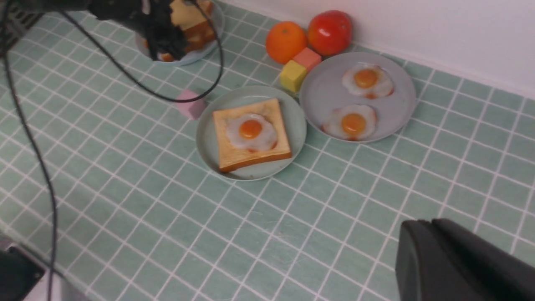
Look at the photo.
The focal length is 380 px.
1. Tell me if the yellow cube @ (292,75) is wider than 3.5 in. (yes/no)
No
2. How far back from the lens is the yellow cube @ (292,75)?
Roughly 25.9 in from the viewpoint.
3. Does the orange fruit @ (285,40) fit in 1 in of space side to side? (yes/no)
No
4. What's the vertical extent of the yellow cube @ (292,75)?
I'd say 1.4 in.
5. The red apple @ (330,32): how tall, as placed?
It's 2.9 in tall.
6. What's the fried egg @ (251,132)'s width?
My estimate is 3.3 in.
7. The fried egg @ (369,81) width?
About 3.5 in across.
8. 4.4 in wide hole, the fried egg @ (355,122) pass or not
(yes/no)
Yes
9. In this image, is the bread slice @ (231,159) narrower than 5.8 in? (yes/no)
Yes
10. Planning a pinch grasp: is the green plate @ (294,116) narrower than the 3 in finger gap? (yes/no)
No
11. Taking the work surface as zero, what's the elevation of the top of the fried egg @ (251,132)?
Its top is 1.0 in up.
